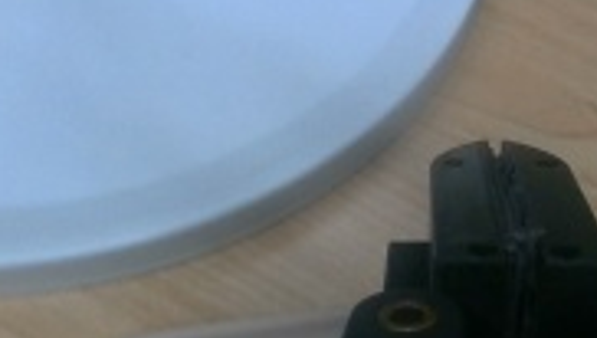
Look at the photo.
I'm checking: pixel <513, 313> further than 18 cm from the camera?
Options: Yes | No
No
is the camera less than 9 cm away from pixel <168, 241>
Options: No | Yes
No
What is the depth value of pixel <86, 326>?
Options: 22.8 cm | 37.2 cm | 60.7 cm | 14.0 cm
14.0 cm
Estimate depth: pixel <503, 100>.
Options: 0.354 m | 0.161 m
0.161 m
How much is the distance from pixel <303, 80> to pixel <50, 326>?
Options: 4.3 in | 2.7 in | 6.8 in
2.7 in
